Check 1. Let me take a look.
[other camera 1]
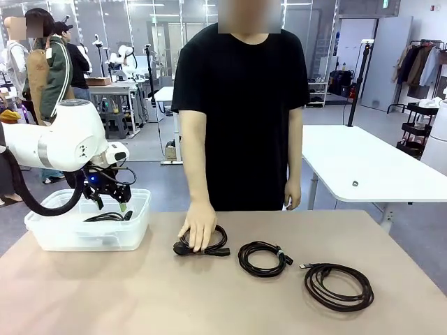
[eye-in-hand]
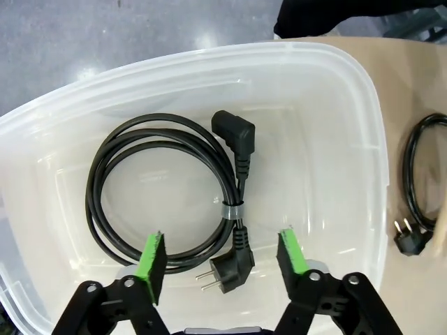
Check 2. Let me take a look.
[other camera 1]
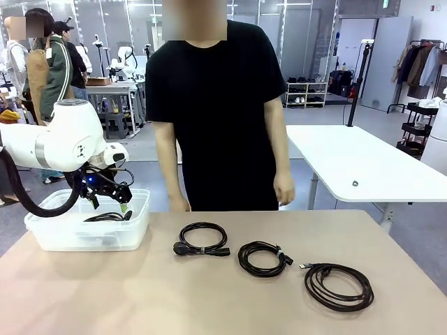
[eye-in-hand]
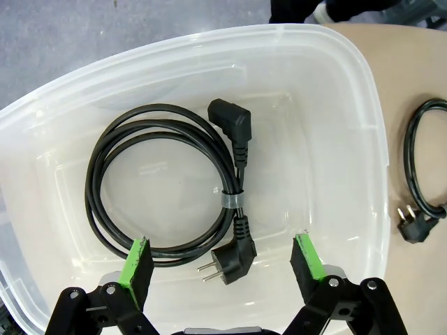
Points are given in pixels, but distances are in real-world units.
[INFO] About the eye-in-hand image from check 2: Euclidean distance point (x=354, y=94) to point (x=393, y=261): 0.252 m
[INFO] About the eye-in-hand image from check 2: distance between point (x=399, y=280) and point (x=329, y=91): 0.291 m
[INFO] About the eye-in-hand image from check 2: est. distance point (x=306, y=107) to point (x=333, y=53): 0.077 m
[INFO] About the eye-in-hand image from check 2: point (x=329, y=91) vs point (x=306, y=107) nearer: Point (x=329, y=91)
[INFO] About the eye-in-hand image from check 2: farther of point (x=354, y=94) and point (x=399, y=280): Point (x=399, y=280)
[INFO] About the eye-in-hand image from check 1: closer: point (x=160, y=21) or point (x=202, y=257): Point (x=202, y=257)
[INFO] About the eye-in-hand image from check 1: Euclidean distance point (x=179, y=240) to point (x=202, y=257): 0.035 m
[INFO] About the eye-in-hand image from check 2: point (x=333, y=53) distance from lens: 0.128 m
